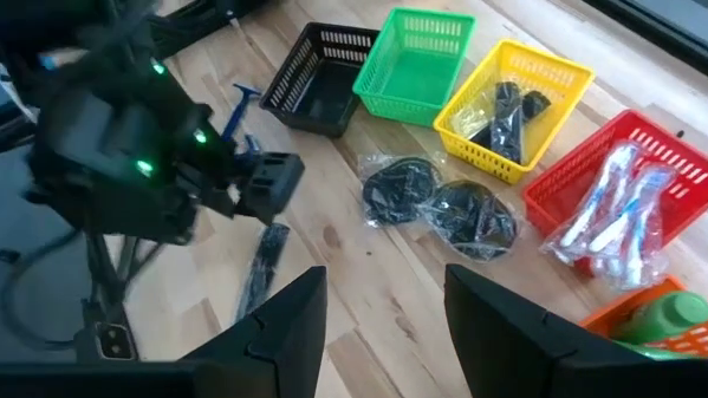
Q1. Suppose I mirror this picture across its vertical axis. Would the yellow basket at pixel column 517, row 64 then appear on the left or right?
A1. Left.

Q2. Would the yellow basket at pixel column 517, row 64 appear on the right or left if this photo were shown mirrored?
A2. Left.

